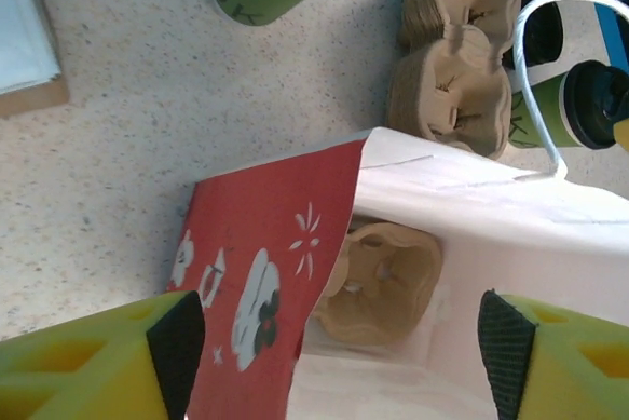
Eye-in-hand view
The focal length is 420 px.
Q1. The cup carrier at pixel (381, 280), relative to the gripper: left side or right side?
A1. right

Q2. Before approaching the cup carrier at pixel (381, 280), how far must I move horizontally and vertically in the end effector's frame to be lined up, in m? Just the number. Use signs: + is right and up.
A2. [0.036, -0.198]

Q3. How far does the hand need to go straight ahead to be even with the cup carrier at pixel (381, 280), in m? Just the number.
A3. 0.225

